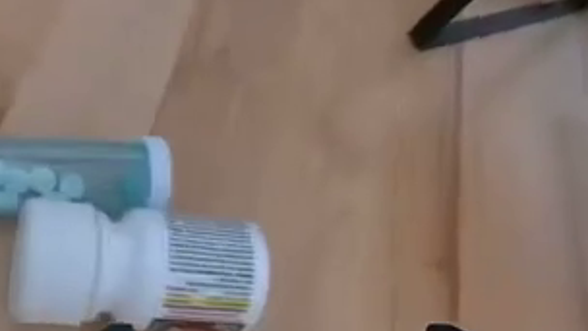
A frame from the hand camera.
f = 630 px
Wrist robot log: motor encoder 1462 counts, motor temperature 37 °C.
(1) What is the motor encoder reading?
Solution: The motor encoder reads 1462 counts.
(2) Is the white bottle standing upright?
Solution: No, it's on its side
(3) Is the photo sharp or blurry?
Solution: Somewhat blurry
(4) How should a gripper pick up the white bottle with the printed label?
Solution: Close gently around its body and lift it clear of the container lying beside it.
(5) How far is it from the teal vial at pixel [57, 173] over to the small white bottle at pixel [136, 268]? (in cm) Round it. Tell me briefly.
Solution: Straight line: 4 cm.
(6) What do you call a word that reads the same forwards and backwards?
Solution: A palindrome
